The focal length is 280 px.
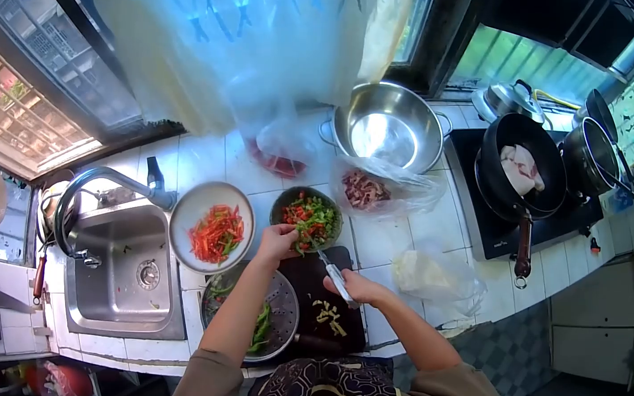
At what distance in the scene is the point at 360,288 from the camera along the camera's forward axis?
481mm

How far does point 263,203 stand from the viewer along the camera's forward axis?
687mm

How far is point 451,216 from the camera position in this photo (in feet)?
2.214

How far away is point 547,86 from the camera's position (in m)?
0.786

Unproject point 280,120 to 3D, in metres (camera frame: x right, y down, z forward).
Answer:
(-0.082, -0.177, 0.610)

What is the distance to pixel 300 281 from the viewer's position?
604 mm

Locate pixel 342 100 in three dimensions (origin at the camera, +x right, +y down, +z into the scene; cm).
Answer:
(6.7, -24.7, 66.4)

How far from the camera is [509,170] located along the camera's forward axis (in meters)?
0.580

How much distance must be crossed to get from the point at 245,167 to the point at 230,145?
9.3cm

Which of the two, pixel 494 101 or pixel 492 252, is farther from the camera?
pixel 494 101

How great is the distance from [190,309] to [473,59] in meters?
1.175

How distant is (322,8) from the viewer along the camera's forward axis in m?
0.422

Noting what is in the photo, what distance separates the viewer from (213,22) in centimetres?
39.7

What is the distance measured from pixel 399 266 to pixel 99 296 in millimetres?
1028

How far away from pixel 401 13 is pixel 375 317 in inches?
27.55

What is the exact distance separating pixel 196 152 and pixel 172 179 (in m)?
0.108

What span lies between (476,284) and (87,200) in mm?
1119

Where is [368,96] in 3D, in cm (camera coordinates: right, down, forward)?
(13.1, -25.4, 64.8)

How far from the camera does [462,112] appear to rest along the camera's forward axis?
803mm
